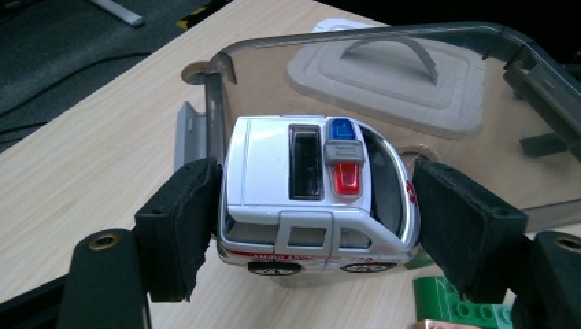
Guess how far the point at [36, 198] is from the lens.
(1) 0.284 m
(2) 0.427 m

1

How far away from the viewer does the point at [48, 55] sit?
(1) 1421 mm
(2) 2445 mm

1

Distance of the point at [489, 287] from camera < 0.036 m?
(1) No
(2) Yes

1

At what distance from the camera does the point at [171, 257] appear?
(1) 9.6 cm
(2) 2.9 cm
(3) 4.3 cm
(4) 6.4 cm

4

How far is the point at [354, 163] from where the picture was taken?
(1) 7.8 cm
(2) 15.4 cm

1

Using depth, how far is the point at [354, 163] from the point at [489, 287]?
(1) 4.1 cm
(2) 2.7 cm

1

